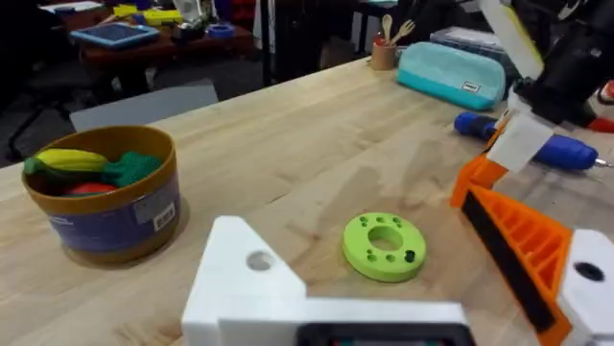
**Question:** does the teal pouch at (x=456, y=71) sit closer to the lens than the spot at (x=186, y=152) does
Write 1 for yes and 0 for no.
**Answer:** 0

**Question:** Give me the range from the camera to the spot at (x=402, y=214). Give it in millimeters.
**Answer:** Around 435 mm

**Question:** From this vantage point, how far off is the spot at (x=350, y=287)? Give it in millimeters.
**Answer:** Around 346 mm

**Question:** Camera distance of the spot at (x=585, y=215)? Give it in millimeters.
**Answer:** Around 440 mm

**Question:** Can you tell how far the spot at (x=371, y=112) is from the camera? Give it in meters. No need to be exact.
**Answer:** Around 0.67 m

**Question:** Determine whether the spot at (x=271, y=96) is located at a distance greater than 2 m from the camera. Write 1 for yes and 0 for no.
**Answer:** 0

